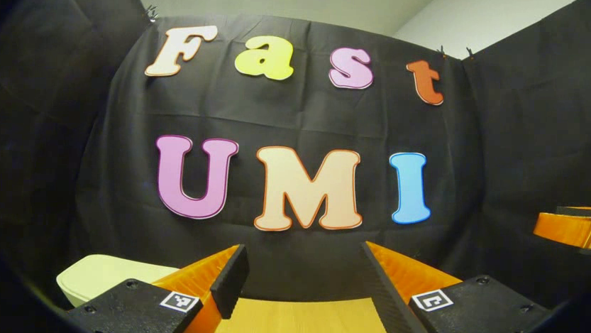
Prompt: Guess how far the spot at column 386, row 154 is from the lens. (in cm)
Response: Roughly 66.8 cm.

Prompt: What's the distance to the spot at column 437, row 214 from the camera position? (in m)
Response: Maybe 0.648 m.

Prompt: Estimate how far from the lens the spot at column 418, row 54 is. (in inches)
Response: I'd estimate 28.4 in.

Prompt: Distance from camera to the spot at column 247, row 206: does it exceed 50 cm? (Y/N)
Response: Y

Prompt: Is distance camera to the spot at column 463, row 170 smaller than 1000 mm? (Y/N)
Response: Y

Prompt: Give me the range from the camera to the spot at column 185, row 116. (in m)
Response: Close to 0.643 m.

